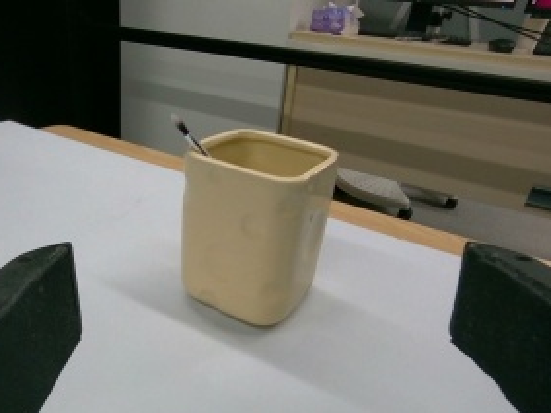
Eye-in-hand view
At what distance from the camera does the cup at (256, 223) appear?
About 24.0 cm.
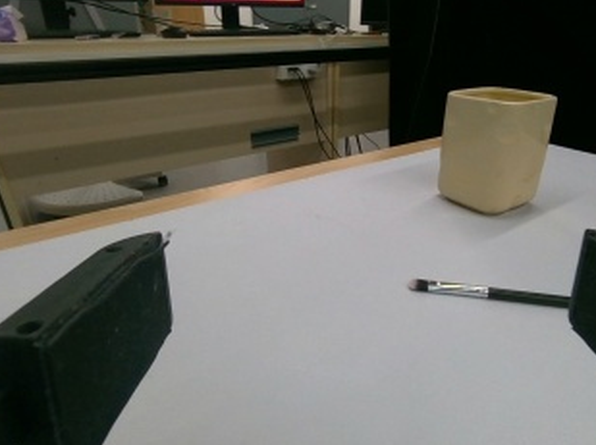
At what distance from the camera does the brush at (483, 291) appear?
About 29.6 cm.
